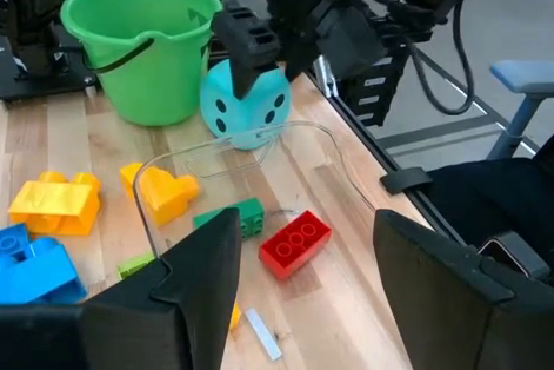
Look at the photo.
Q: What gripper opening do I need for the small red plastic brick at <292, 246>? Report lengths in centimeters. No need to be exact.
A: 3
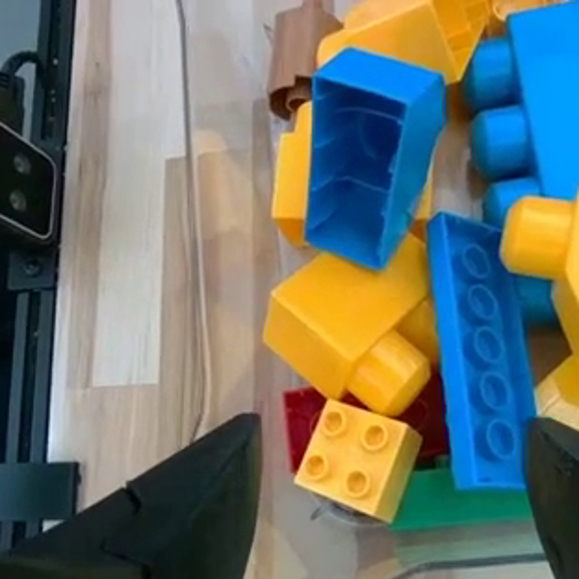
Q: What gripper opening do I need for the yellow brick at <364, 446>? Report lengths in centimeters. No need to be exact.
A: 3
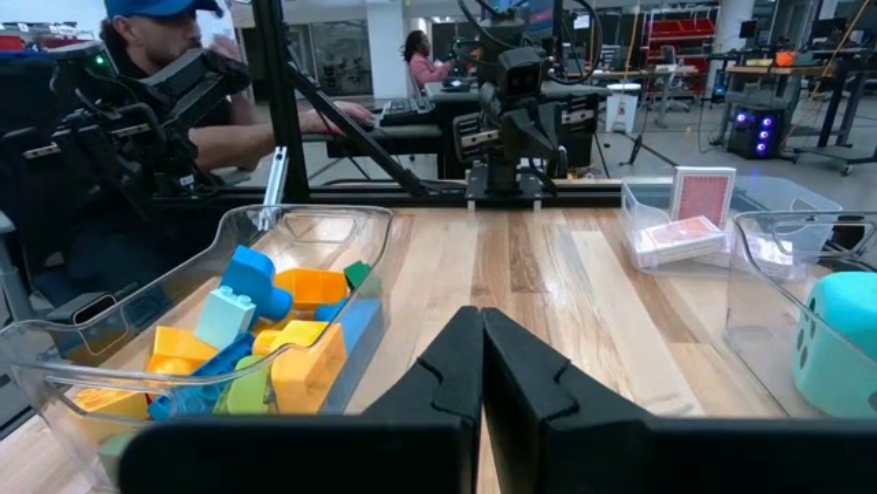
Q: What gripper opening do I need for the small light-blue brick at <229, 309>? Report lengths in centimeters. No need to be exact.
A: 3
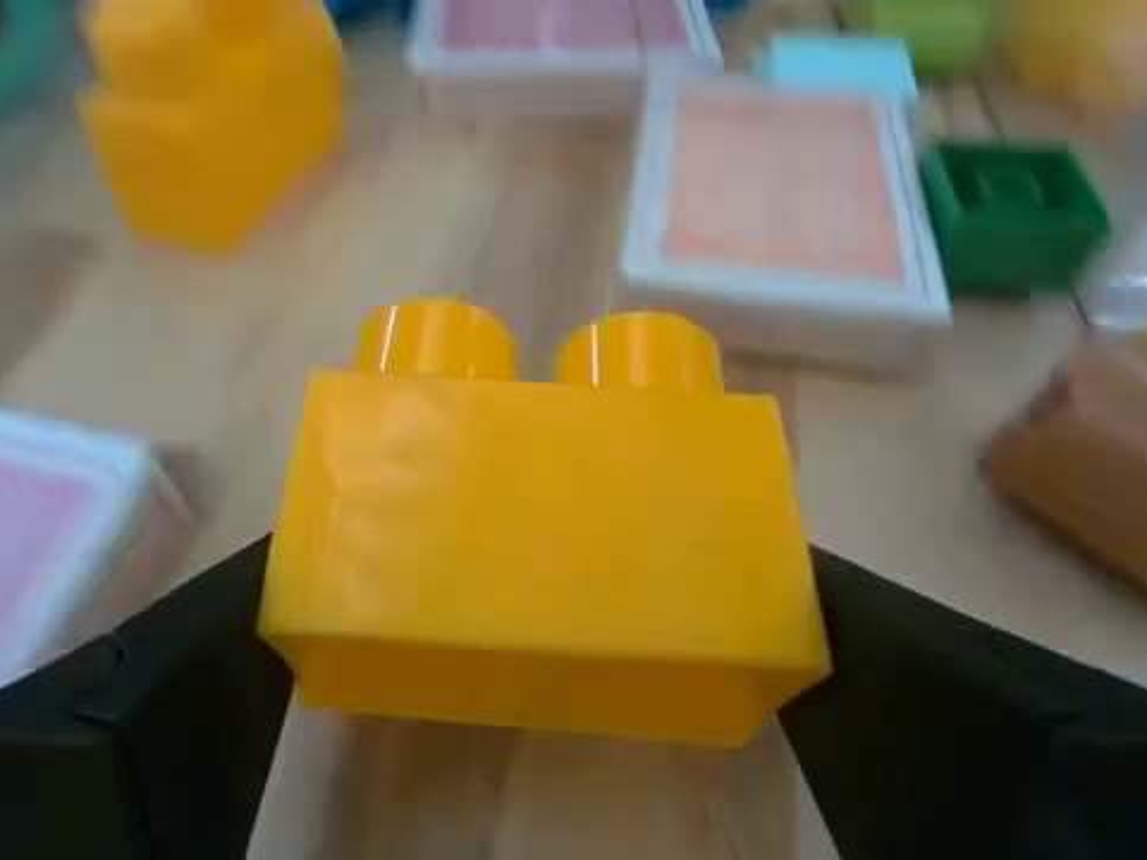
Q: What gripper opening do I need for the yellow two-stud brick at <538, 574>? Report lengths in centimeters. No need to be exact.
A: 6
